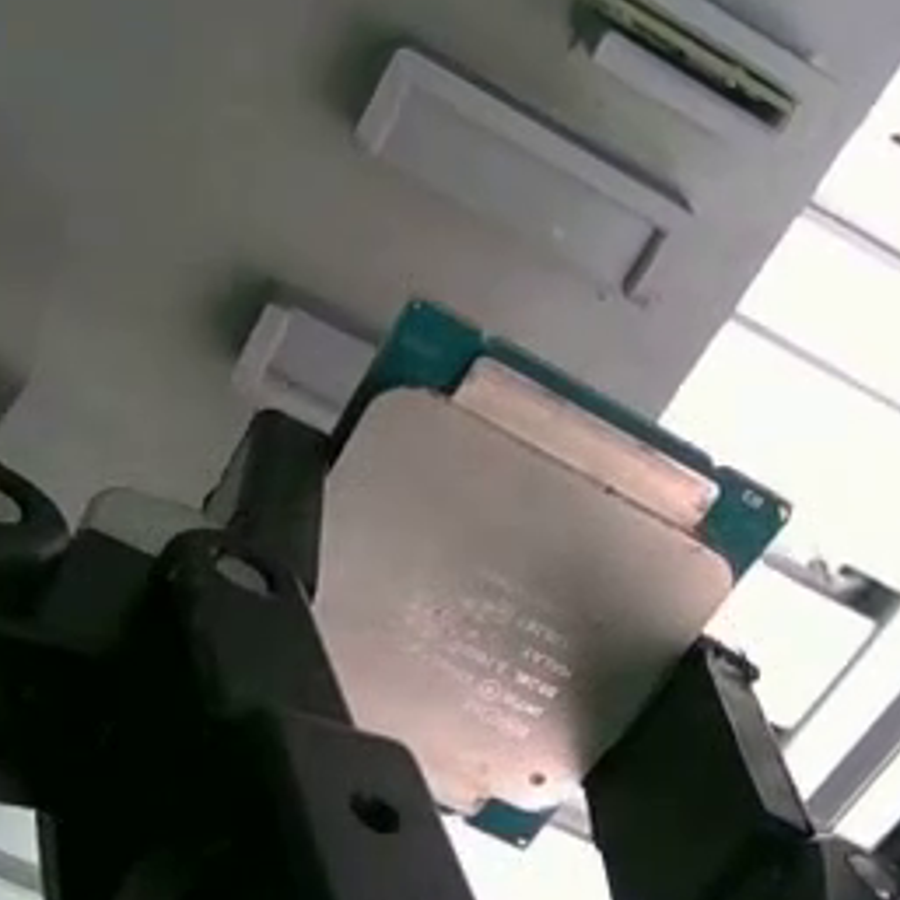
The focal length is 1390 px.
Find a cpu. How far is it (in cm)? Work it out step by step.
Location: (527, 607)
Opposite edges: (324, 485), (664, 681)
Size in the image = √((664 − 324)² + (681 − 485)²) = 392 px
True size ≈ 4.2 cm
Distance from the camera = focal length × true size ÷ size in the image = 1390 × 4.2 ÷ 392 = 14.9 cm
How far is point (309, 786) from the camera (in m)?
0.084
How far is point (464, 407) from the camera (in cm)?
13.2
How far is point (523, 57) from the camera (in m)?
0.229
